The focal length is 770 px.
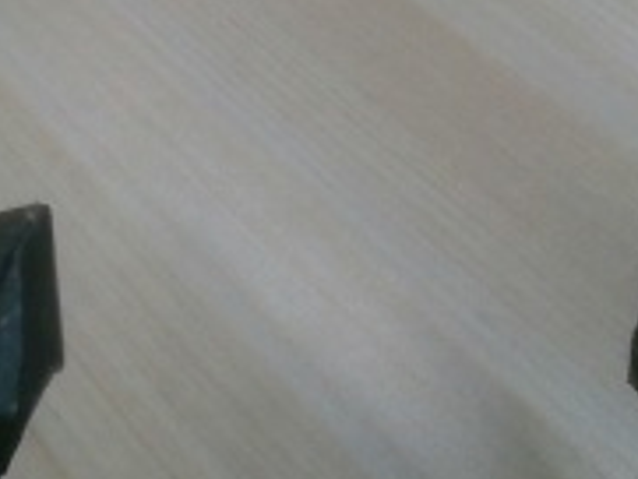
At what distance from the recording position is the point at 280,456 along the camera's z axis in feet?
0.408

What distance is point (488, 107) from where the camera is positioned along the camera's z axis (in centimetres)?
15.8

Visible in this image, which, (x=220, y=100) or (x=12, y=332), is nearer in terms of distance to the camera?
(x=12, y=332)

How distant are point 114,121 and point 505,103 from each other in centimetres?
8.0

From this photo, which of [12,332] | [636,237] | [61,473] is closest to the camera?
[12,332]

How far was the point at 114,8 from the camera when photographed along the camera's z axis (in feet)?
0.549

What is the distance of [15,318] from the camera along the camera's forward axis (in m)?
0.083

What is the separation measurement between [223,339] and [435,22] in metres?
0.085

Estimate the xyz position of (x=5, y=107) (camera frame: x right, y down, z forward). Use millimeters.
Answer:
(-66, -28, 154)

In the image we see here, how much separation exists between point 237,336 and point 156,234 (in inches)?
1.01

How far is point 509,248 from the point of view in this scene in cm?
14.4

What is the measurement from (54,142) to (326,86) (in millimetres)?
57

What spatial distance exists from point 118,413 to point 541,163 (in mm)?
92

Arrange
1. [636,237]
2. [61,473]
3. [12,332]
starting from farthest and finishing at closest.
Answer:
[636,237] → [61,473] → [12,332]

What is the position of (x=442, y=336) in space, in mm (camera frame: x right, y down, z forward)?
(21, 17, 135)

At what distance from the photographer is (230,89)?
0.518 feet

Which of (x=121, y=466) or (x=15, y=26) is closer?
(x=121, y=466)

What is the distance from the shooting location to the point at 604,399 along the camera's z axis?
0.431 ft

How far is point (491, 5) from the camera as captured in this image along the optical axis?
17.1 centimetres

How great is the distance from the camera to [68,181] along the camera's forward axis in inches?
5.76

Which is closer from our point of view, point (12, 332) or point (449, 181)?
point (12, 332)

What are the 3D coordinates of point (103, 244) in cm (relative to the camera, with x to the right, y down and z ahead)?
(-4.0, 0.1, 14.0)
